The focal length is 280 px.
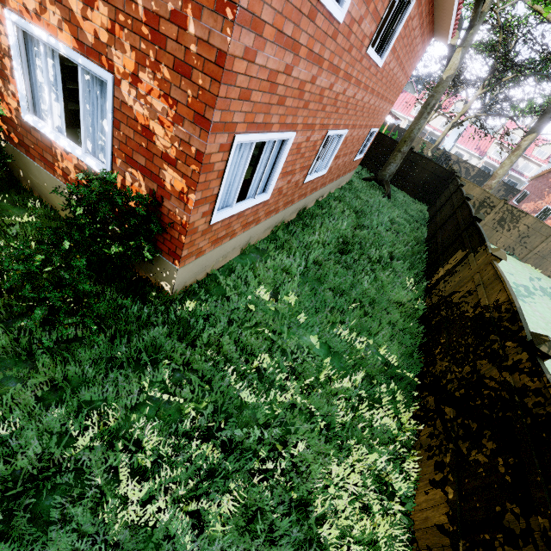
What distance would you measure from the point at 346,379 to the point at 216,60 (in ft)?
15.3

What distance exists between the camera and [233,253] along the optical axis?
20.3 ft

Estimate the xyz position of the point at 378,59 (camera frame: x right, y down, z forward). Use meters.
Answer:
(2.52, -5.28, 6.74)

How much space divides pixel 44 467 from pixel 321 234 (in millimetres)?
7358

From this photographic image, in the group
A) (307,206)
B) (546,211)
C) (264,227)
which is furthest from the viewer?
(546,211)

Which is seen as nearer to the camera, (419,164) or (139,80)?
(139,80)

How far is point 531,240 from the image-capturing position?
16.6m

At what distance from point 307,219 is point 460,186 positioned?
9403 millimetres

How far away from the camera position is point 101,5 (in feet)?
10.0

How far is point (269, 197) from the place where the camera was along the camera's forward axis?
6.02 meters

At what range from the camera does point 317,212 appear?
1005cm

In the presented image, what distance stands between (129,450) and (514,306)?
5.82 metres

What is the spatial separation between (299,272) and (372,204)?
7.77 metres

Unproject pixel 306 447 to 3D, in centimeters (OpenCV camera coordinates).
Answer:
(45, 244, 391)

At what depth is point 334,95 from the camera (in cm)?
572

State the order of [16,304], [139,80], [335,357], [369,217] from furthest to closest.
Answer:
[369,217]
[335,357]
[16,304]
[139,80]

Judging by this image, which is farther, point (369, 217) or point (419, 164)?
point (419, 164)

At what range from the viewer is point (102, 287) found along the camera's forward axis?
4.46m

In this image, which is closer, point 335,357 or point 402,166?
point 335,357

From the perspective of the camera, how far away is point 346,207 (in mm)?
10930

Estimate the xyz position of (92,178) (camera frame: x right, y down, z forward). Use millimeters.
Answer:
(-2272, -1203, 3422)

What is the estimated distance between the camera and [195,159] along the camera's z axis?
3367 mm

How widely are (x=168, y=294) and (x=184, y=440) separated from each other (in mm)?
2363
